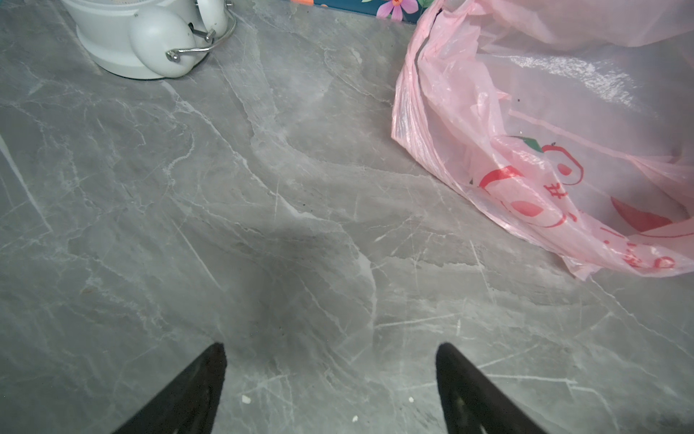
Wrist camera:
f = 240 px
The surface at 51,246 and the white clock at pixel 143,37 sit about 16 centimetres from each other.
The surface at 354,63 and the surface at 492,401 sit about 31 centimetres from each other.
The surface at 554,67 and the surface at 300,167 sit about 38 centimetres from each other.
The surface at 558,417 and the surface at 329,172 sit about 24 centimetres from each other.
